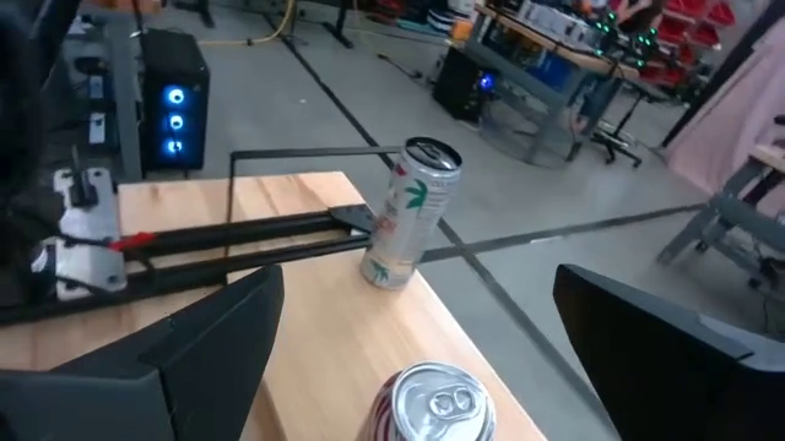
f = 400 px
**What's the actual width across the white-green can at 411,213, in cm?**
5.4 centimeters

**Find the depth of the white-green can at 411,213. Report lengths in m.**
0.358 meters

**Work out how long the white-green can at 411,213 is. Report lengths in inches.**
6.3 inches

